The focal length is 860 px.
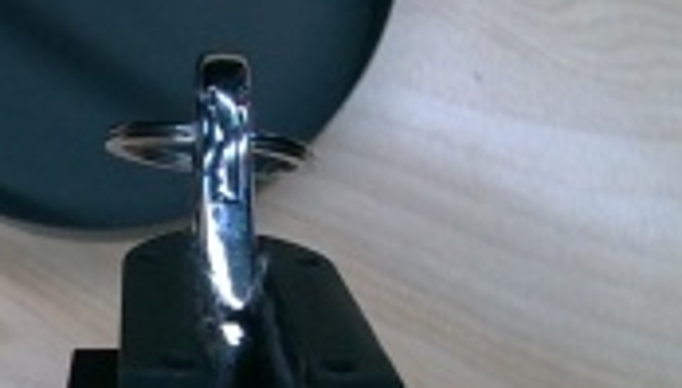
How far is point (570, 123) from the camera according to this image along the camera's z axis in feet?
0.835

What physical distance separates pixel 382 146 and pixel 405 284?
1.50 inches

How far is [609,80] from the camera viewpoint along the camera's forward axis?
258mm

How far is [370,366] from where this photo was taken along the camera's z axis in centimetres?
8.1

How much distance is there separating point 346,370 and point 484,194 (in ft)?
0.562

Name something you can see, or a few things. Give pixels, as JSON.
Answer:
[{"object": "metal ring", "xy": [213, 150]}]

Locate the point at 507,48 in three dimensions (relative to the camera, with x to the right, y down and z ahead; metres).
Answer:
(0.044, -0.039, 0.255)

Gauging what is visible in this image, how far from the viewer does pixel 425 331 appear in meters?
0.239

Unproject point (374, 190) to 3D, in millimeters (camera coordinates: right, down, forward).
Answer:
(8, -1, 242)

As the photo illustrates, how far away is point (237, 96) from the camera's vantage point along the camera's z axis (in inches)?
3.65

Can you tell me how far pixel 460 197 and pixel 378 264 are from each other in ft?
0.095

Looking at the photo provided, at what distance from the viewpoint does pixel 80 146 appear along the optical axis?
0.749 ft

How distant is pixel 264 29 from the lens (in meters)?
0.242

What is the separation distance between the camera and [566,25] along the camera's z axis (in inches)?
10.19

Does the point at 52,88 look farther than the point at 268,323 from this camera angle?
Yes

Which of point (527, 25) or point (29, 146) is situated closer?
point (29, 146)

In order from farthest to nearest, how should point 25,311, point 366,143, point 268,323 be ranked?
point 366,143 → point 25,311 → point 268,323

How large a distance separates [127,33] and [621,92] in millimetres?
136
